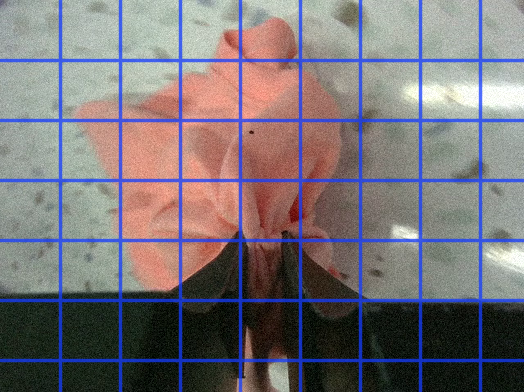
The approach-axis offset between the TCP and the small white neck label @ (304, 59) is 15 centimeters.
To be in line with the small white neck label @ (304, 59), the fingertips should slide 3 centimeters to the right.
